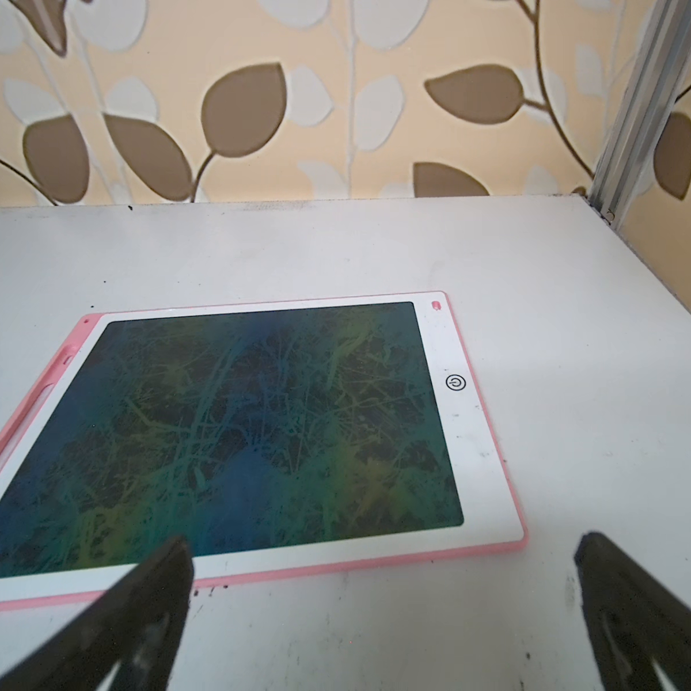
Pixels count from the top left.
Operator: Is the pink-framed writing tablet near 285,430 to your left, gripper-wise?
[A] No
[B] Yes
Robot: [B] Yes
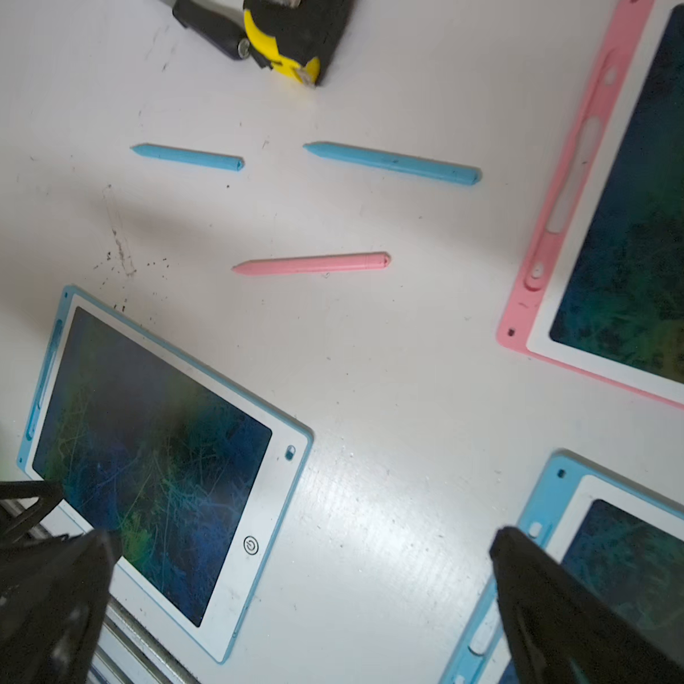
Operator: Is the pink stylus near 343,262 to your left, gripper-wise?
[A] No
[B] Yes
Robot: [A] No
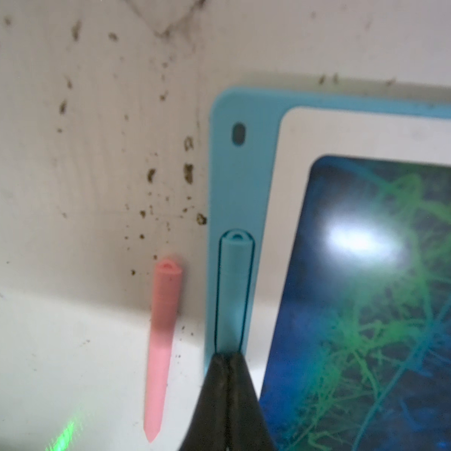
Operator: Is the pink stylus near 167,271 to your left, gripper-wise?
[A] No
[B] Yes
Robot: [B] Yes
